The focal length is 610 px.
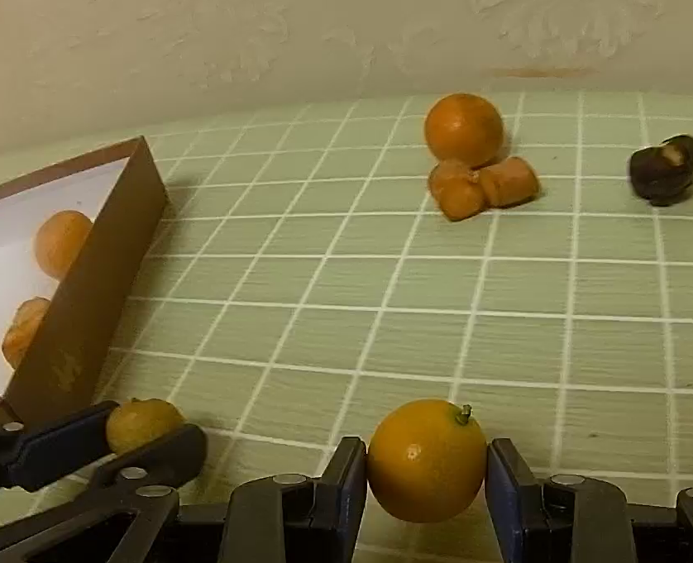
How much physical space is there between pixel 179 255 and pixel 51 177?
0.125m

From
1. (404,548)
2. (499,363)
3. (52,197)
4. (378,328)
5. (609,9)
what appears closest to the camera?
(404,548)

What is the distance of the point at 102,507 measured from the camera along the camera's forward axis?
87mm

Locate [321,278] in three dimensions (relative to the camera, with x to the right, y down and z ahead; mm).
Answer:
(-11, -2, 281)

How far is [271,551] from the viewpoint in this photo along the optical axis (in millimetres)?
75

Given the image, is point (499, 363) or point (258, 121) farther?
point (258, 121)

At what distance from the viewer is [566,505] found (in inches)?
3.64

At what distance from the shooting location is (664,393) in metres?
0.186

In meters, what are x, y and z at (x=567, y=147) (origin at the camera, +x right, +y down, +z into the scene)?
(0.120, -0.075, 0.320)

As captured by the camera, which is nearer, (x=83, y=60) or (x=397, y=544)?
(x=397, y=544)

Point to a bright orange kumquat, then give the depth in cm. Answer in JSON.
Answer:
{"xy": [426, 461], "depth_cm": 12.8}

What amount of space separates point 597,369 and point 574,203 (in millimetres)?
106

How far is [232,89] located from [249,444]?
349 mm

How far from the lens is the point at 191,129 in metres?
0.453

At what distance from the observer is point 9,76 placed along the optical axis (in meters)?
0.545

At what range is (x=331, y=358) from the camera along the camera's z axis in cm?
24.0

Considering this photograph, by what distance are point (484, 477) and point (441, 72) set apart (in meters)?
0.349

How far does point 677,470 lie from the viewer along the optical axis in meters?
0.163
